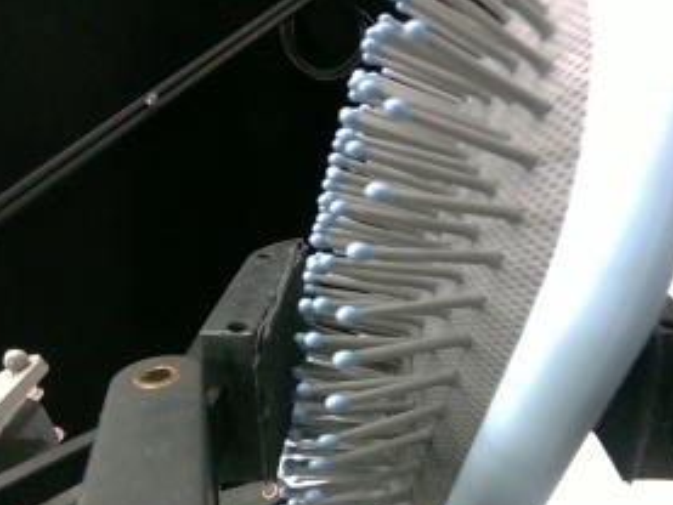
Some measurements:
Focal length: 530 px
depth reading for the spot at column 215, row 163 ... 1.30 m.
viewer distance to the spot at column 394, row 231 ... 0.08 m.
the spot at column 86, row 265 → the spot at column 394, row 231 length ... 1.23 m.
